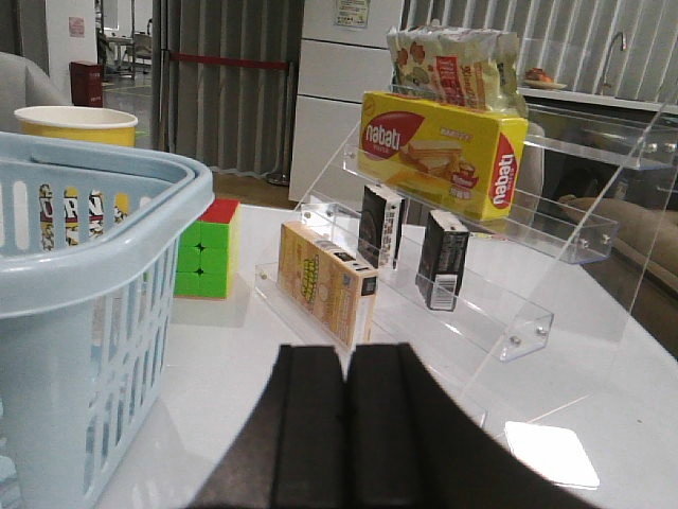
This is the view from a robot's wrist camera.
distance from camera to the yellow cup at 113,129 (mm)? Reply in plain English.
The camera is 536 mm from the yellow cup at 113,129.
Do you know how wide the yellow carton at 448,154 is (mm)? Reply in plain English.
I'd say 91 mm.
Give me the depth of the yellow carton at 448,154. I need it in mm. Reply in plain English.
486 mm or so.
